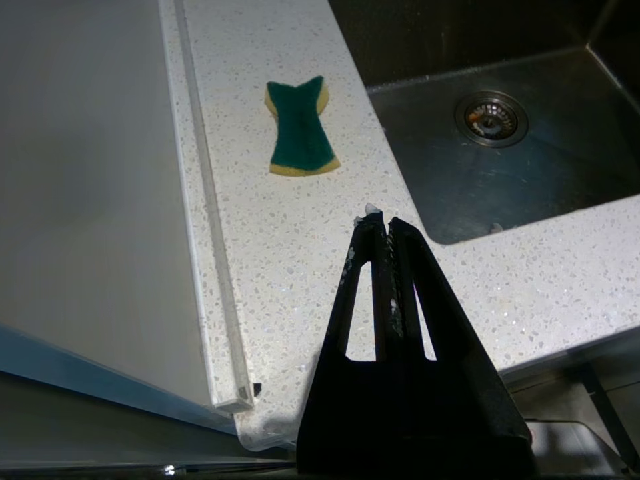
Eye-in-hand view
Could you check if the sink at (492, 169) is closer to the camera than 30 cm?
No.

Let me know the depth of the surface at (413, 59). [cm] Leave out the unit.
68.9

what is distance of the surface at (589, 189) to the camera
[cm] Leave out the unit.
62.3

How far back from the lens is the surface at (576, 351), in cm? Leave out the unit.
30.4

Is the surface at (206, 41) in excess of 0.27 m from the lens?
Yes.

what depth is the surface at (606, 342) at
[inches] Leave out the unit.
12.1

